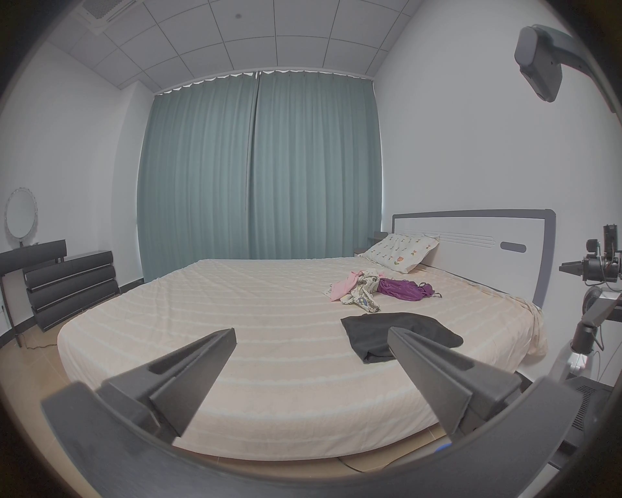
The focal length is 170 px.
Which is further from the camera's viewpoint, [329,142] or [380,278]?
[329,142]

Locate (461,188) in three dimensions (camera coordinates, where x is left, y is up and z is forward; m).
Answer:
(-1.012, 0.410, 0.852)

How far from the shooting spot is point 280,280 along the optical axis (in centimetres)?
101.9

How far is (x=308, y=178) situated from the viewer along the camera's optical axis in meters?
1.884

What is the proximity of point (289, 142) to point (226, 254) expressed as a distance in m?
1.533

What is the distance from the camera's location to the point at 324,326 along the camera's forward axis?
0.542m

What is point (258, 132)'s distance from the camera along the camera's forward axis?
1731 millimetres

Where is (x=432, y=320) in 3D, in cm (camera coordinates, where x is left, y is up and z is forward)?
(-41.6, -24.3, 47.0)

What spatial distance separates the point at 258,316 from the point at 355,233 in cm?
171.2

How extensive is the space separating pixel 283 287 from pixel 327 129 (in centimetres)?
197.0

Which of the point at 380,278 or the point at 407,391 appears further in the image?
the point at 380,278

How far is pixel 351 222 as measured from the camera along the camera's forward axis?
2028mm

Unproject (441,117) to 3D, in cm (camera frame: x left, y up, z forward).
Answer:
(-101.4, 101.7, 87.0)

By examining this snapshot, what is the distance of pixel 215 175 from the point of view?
1.748 meters

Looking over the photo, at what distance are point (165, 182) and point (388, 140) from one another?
285.8 cm

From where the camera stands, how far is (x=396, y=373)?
0.316 m

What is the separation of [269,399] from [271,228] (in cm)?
178.3

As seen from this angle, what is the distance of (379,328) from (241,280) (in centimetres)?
81.6

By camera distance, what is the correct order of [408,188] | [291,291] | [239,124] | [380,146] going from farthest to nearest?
[380,146]
[239,124]
[408,188]
[291,291]

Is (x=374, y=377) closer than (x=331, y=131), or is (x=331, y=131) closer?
(x=374, y=377)

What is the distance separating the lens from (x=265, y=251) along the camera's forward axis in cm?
195.0

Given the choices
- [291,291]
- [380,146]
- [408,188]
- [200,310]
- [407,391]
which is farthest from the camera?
[380,146]

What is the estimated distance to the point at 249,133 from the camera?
5.628 feet
